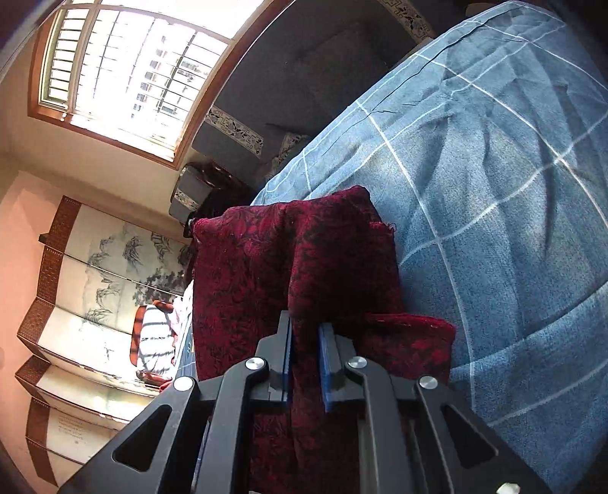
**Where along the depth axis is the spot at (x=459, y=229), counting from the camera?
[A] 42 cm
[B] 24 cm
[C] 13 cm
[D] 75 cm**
C

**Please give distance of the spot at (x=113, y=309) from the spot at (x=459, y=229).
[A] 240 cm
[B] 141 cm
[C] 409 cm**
A

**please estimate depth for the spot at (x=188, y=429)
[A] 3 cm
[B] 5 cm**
B

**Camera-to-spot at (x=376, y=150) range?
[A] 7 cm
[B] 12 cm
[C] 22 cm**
C

